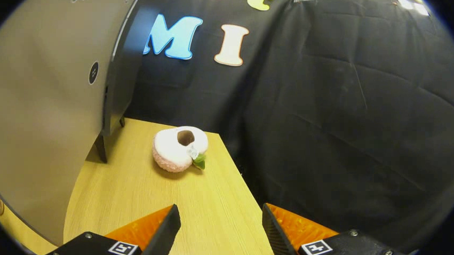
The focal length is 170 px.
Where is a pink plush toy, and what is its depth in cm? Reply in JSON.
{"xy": [177, 148], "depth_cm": 45.9}
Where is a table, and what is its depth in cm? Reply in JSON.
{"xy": [199, 223], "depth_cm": 34.9}
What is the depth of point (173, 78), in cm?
82.0
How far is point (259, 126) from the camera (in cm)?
95.4
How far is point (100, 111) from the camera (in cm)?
30.6
